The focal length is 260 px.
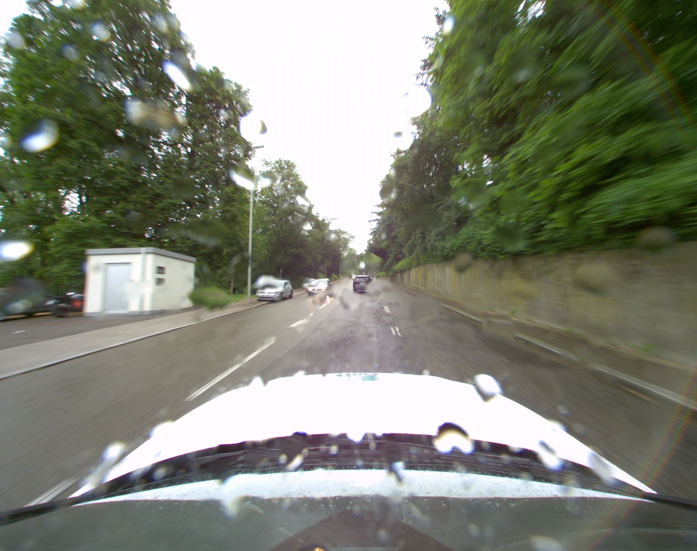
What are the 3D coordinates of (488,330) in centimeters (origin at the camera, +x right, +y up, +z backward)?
(368, -153, -711)

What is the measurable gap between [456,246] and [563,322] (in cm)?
757

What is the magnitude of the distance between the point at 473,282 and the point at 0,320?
837 inches

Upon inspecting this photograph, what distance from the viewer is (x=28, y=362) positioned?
527 centimetres

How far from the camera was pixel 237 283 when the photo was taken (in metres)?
43.9

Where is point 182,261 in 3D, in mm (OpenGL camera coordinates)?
(-9206, 680, -14056)

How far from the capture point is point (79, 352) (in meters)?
5.93

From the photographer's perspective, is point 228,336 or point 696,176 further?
point 228,336

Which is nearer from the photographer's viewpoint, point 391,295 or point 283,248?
point 391,295

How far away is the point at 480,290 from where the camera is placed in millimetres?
11412

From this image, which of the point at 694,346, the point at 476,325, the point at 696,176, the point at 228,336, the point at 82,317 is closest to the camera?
the point at 696,176

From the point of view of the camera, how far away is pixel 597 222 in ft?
16.4

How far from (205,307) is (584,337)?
613 inches

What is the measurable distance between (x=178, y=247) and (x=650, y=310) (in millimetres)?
22289

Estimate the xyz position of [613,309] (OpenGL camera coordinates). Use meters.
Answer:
(5.11, -0.69, -5.13)

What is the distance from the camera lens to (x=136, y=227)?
18434 mm

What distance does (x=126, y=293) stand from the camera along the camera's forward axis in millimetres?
11983

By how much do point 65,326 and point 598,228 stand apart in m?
15.5

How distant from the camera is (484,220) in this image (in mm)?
9892

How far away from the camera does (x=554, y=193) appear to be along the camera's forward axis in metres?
6.92

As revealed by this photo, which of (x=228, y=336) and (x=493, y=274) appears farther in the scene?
(x=493, y=274)

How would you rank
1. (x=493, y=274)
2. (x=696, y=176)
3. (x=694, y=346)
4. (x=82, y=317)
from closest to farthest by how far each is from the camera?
(x=696, y=176) < (x=694, y=346) < (x=493, y=274) < (x=82, y=317)

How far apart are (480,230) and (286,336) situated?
26.2ft
